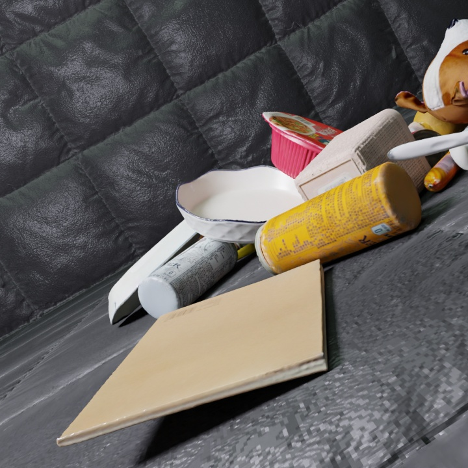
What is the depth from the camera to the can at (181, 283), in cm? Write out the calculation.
Opposite edges: (143, 308), (235, 244)
Actual span parallel to the image plane: about 14.0 cm
Span in pixels = sqrt((235 - 143)^2 + (308 - 244)^2) = 112 px
Focal length: about 600 px
Distance = focal length * actual span / span in pixels = 600 * 14.0 / 112 = 75.0 cm
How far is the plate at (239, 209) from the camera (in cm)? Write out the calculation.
Opposite edges: (180, 211), (303, 199)
Actual span parallel to the image plane: about 17.1 cm
Span in pixels = sqrt((303 - 180)^2 + (211 - 199)^2) = 124 px
Distance = focal length * actual span / span in pixels = 600 * 17.1 / 124 = 82.7 cm
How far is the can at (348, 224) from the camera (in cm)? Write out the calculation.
Opposite edges: (260, 263), (415, 186)
Actual span parallel to the image plane: about 14.9 cm
Span in pixels = sqrt((415 - 260)^2 + (263 - 186)^2) = 173 px
Distance = focal length * actual span / span in pixels = 600 * 14.9 / 173 = 51.7 cm
